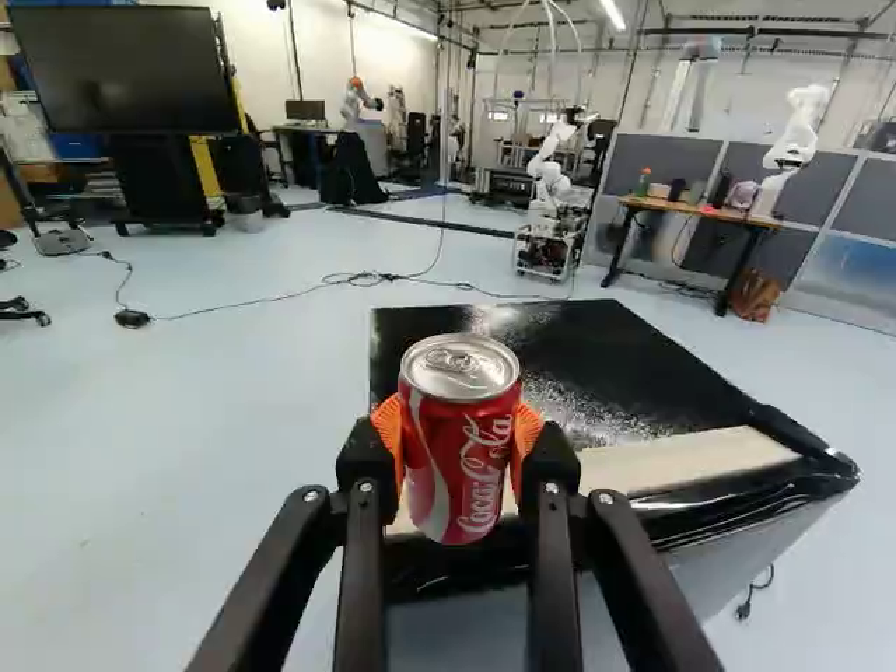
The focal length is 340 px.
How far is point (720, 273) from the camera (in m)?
2.910
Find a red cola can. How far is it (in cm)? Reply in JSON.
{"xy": [458, 378], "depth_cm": 15.1}
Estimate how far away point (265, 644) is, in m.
0.085
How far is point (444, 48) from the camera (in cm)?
671.4
